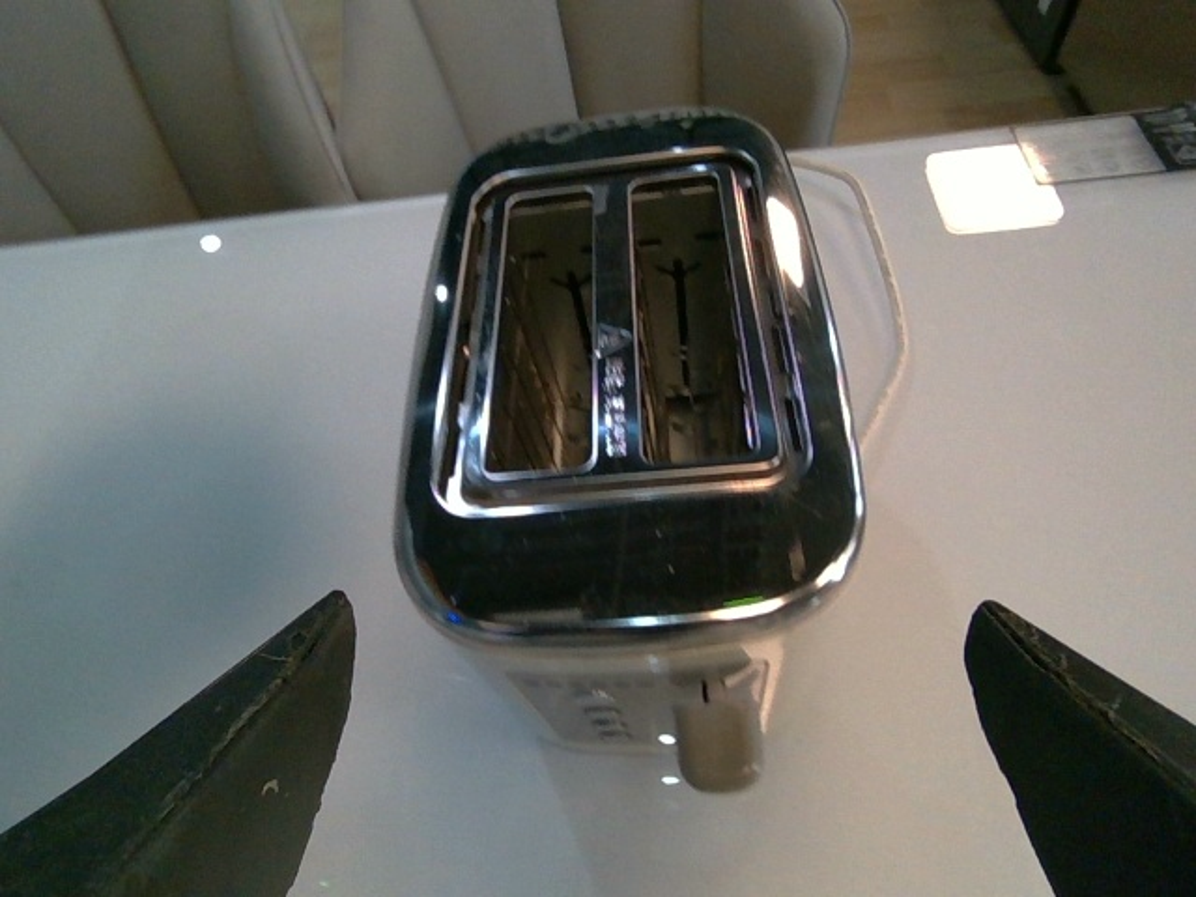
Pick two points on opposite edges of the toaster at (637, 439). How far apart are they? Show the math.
True size ≈ 15.3 cm
Opposite edges: (408, 407), (859, 471)
Apparent size = √((859 − 408)² + (471 − 407)²) = 456 px
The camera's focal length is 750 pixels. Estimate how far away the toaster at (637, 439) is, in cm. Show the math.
Distance from the camera = focal length × true size ÷ apparent size = 750 × 15.3 ÷ 456 = 25.2 cm
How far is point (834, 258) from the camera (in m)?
0.54
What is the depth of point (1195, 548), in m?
0.39
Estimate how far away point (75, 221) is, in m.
0.80
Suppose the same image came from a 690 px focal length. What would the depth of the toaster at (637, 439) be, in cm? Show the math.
Distance from the camera = focal length × true size ÷ apparent size = 690 × 15.3 ÷ 456 = 23.2 cm
